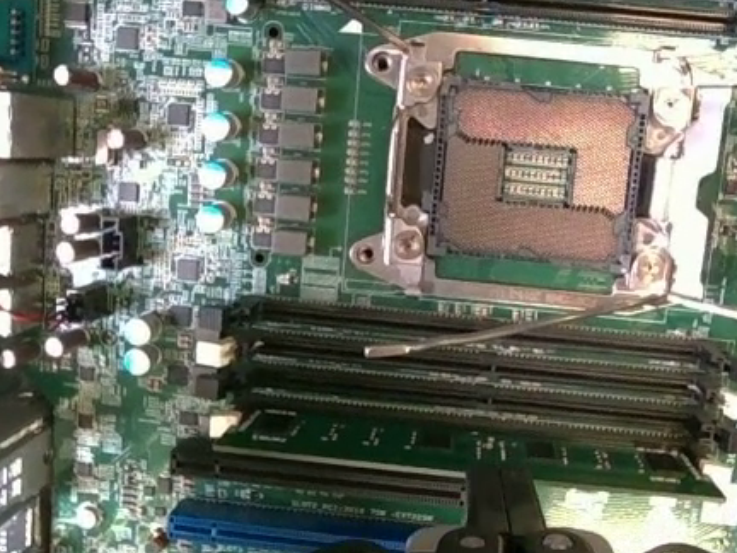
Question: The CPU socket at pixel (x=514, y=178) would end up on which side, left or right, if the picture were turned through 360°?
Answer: Right

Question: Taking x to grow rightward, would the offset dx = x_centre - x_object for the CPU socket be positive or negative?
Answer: Negative

